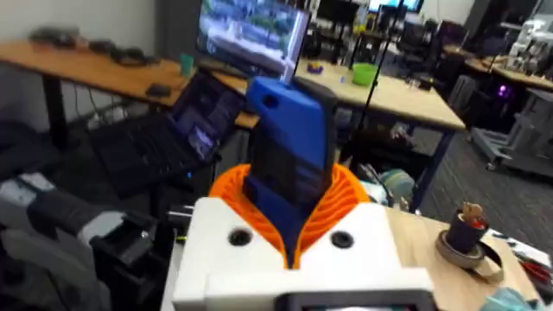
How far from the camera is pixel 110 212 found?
40.3 cm

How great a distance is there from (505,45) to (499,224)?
12.942 feet

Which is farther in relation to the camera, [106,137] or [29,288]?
[29,288]

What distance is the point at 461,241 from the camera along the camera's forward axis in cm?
72.3

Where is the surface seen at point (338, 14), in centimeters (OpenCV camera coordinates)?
(88.7, -210.3, 485.2)

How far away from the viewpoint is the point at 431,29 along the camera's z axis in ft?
20.222

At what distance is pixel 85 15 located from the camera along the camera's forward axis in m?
2.277

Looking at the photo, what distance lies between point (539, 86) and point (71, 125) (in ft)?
15.904

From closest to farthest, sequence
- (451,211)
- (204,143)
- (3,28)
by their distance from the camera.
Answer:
(204,143) → (3,28) → (451,211)

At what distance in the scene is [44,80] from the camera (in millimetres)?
2076

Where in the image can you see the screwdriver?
(289, 168)

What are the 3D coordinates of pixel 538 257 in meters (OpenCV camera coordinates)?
(0.929, 0.385, 1.135)

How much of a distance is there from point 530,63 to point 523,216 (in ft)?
9.265

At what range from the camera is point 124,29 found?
267.6cm

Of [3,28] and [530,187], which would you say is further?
[530,187]

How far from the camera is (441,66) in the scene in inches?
202.73

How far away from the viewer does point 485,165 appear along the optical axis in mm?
3278

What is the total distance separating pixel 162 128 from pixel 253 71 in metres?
0.650
